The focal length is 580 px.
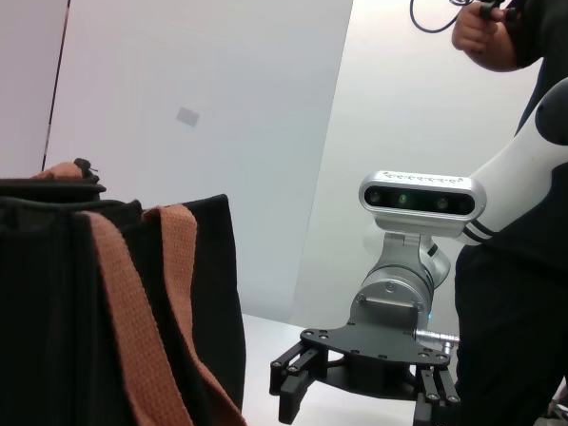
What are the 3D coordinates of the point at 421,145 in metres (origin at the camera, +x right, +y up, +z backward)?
(0.420, 0.205, -1.775)

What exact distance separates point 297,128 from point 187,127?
0.160 m

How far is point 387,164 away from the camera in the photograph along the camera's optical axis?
1789 mm

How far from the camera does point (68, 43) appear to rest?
85.2 centimetres

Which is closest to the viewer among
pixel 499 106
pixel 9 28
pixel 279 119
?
pixel 9 28

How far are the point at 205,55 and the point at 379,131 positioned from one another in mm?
1030

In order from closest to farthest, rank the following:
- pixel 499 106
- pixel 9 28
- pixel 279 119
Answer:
1. pixel 9 28
2. pixel 279 119
3. pixel 499 106

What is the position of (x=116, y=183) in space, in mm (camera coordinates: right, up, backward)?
(-248, 43, -863)

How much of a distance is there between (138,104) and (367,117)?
41.46 inches

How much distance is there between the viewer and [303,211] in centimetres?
84.9

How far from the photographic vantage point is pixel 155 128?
85.2 centimetres

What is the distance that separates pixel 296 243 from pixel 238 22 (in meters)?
0.328

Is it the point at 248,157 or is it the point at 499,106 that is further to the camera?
the point at 499,106

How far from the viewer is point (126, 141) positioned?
0.857m

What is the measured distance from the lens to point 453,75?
1.752 meters

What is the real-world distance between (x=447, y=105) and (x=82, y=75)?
1.206 m

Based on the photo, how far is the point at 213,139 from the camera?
33.33 inches

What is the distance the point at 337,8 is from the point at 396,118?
99.2 cm

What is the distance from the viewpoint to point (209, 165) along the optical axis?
851 millimetres

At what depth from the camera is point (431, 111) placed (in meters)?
1.765

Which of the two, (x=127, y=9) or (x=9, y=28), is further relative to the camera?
(x=127, y=9)

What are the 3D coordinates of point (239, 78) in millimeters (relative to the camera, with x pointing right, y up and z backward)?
(-64, 194, -836)

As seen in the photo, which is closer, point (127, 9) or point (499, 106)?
point (127, 9)
